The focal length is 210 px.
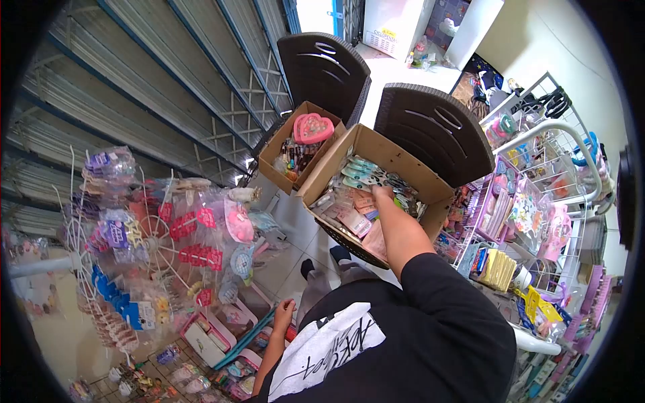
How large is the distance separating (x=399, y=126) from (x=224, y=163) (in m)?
0.961

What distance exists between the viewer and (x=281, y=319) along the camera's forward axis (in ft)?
1.824

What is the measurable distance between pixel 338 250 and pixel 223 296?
991mm

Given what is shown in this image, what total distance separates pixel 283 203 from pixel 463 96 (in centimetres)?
184.7

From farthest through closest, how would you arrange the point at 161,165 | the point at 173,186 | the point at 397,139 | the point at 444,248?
1. the point at 444,248
2. the point at 161,165
3. the point at 397,139
4. the point at 173,186

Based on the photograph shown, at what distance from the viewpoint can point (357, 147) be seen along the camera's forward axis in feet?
2.593

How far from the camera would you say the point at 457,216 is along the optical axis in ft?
2.200

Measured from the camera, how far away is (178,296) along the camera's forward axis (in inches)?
15.16

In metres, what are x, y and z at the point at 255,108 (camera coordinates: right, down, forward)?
(-0.371, -0.528, 1.119)

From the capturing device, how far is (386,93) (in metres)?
0.494

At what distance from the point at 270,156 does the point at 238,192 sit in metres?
0.244

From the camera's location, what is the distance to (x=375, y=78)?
5.136 feet

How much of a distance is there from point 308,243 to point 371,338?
3.883 ft

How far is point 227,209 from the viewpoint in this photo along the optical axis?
0.490 meters

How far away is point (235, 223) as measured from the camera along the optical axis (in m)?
0.469

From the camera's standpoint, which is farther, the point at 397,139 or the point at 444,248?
the point at 444,248

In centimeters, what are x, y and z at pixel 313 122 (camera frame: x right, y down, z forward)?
(-2.0, -31.4, 83.0)

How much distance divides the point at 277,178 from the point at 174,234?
48.4 cm

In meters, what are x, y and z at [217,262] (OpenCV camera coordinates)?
(-0.222, 0.144, 0.401)

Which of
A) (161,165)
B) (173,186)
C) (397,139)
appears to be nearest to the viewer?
(173,186)

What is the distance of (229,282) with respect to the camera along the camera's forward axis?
46.6cm

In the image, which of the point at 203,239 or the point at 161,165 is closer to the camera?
the point at 203,239
